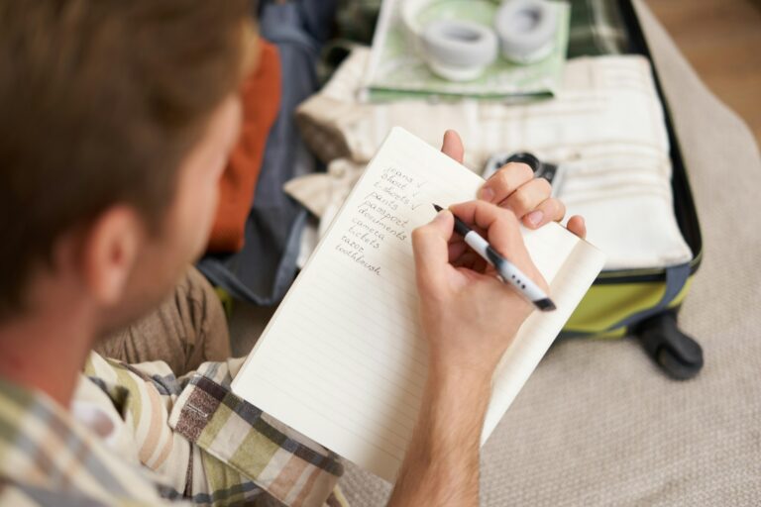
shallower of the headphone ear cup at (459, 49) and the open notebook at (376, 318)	the open notebook
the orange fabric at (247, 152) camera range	1070 millimetres
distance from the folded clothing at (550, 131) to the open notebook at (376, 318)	403 millimetres
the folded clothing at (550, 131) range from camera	1082 millimetres
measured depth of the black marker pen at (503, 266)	717 millimetres
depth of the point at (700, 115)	1235 millimetres
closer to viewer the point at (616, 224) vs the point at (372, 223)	the point at (372, 223)
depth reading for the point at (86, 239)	585 millimetres
